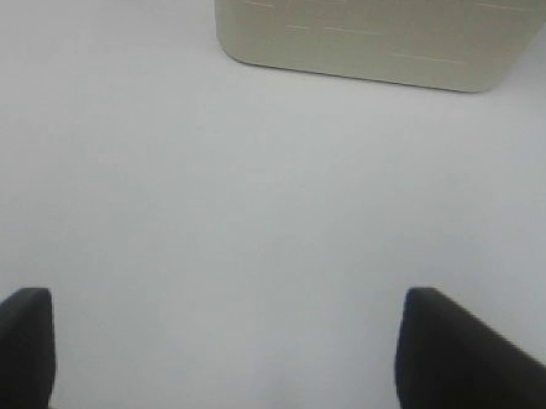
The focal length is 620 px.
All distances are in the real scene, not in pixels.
- What is the Euclidean distance between the point at (520, 365) and the point at (262, 29)? Roughly is fine.
- 329 millimetres or so.
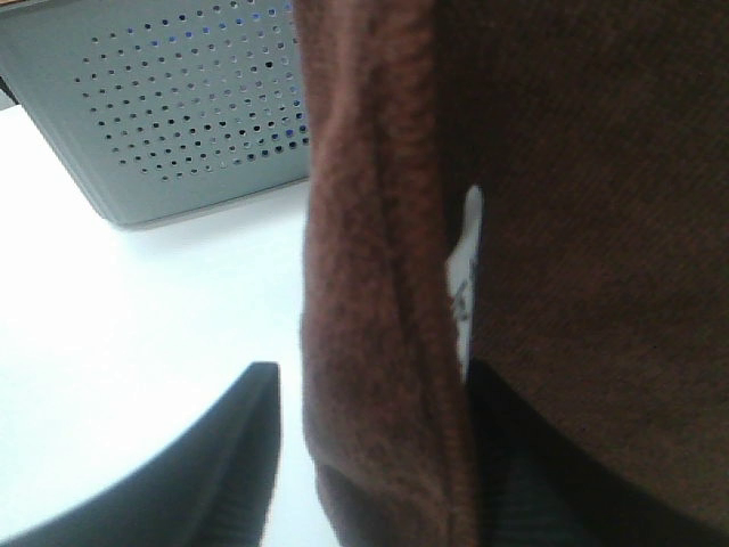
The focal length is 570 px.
- What is the Euclidean distance between the point at (253, 378) and the point at (130, 508)? Roughly is fine.
- 46 millimetres or so.
